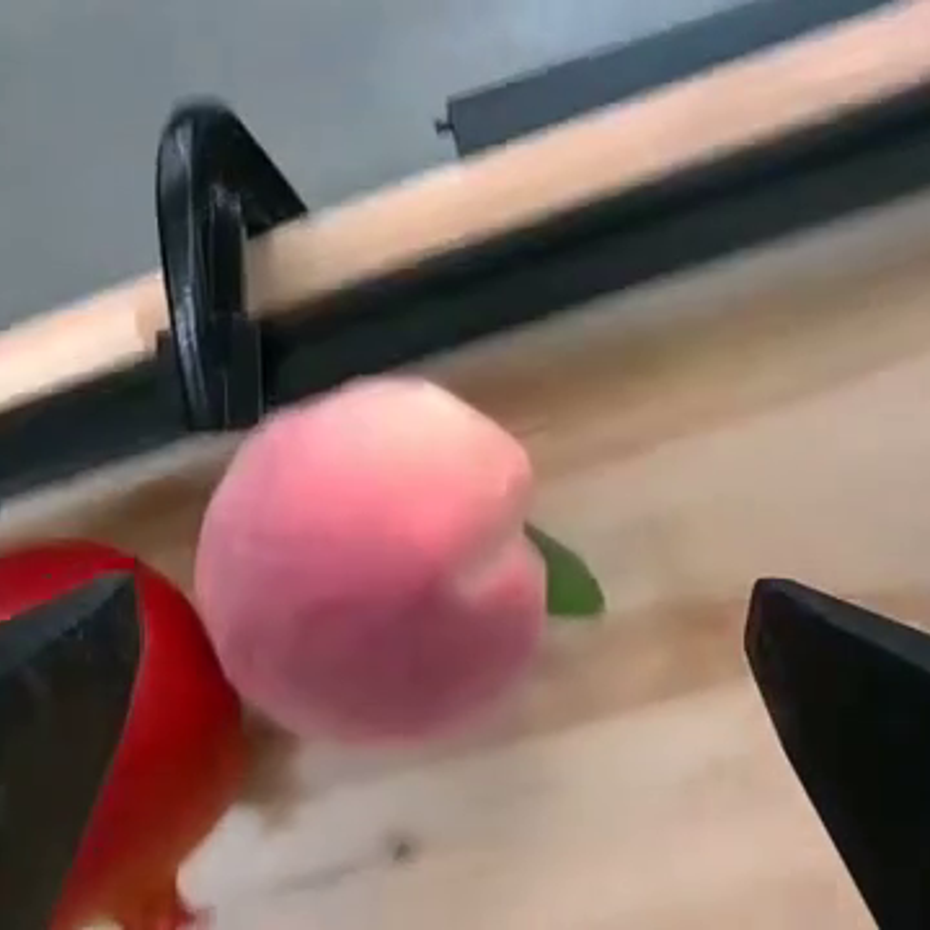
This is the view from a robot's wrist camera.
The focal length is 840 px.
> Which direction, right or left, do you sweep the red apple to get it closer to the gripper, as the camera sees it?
right
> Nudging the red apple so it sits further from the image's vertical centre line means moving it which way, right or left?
left
